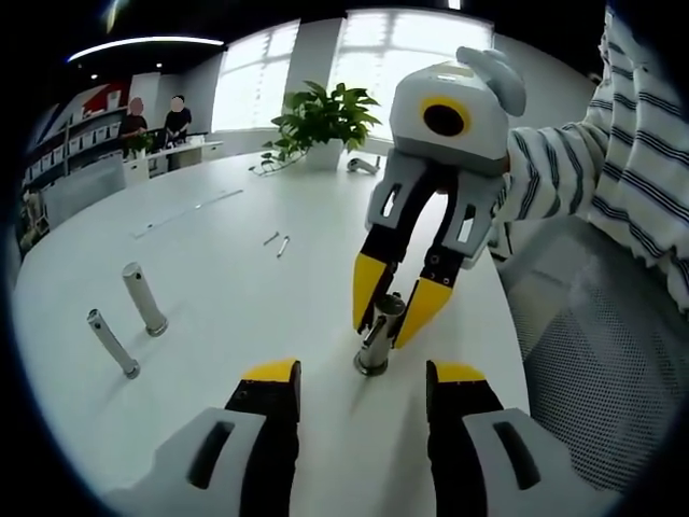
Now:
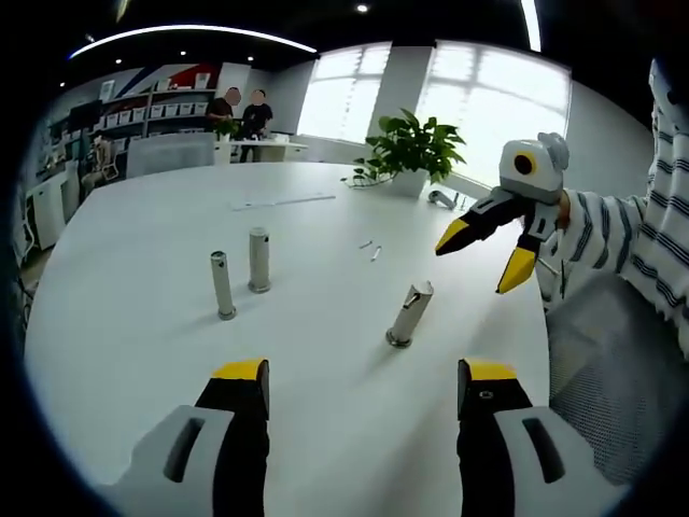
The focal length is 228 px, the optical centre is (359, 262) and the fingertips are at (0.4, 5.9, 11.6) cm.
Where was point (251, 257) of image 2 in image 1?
[134, 300]
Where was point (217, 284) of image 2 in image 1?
[106, 345]
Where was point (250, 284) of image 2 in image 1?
[147, 329]
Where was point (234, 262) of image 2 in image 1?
[122, 311]
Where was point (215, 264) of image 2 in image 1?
[93, 326]
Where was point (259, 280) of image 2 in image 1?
[153, 321]
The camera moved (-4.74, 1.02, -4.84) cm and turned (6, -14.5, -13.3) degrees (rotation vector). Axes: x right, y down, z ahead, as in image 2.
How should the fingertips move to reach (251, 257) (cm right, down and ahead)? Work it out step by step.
In image 1: (134, 300)
Lens distortion: too large to triangulate
Estimated depth ≈ 20.3 cm
Right of the camera ≈ -10.5 cm
Down from the camera ≈ -0.5 cm
Offset = (right, down, depth) − fingertips = (-10.5, -0.5, 20.3) − (0.4, 5.9, 11.6) = (-10.9, -6.4, 8.7) cm
If I closed now, would that point be between the fingertips? no
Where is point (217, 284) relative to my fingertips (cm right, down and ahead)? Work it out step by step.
In image 1: (106, 345)
Lens distortion: too large to triangulate
Estimated depth ≈ 15.9 cm
Right of the camera ≈ -11.6 cm
Down from the camera ≈ 1.8 cm
Offset = (right, down, depth) − fingertips = (-11.6, 1.8, 15.9) − (0.4, 5.9, 11.6) = (-12.0, -4.1, 4.3) cm
If I closed now, would that point be between the fingertips? no
